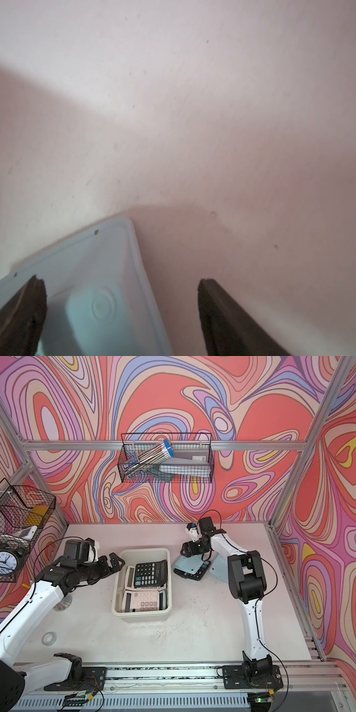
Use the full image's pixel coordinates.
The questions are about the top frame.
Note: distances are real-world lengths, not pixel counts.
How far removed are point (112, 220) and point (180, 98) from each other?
91 mm

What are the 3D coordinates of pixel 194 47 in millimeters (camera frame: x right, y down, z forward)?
(10, -83, 144)

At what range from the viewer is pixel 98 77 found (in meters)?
0.144

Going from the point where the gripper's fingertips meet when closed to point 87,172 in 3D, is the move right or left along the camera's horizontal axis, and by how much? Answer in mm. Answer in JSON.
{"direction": "left", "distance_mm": 43}

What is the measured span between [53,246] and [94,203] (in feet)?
0.146

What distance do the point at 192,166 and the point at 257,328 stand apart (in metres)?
0.084

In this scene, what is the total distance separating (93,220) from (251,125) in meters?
0.119

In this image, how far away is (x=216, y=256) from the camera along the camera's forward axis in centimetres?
13.2

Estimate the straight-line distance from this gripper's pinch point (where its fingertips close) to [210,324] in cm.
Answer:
3.8

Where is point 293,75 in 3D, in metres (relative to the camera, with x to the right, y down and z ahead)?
(0.065, -0.057, 0.140)

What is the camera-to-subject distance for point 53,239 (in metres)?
0.135

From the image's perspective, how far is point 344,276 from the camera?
129 mm

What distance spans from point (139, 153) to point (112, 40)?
0.087 metres

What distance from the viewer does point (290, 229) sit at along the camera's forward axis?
132mm

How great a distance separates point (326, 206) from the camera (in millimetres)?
132

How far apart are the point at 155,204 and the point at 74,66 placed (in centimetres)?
12.3

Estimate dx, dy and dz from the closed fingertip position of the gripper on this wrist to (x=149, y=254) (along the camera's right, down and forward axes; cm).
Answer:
(0.4, -0.3, 4.0)

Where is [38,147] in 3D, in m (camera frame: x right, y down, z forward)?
(-0.114, -0.024, 0.141)

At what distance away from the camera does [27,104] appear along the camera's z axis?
0.145 m

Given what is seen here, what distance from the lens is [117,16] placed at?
0.488ft

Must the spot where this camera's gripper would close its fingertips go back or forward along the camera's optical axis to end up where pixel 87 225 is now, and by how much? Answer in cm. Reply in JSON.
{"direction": "forward", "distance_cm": 4.3}

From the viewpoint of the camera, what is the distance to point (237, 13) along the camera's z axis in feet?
0.476
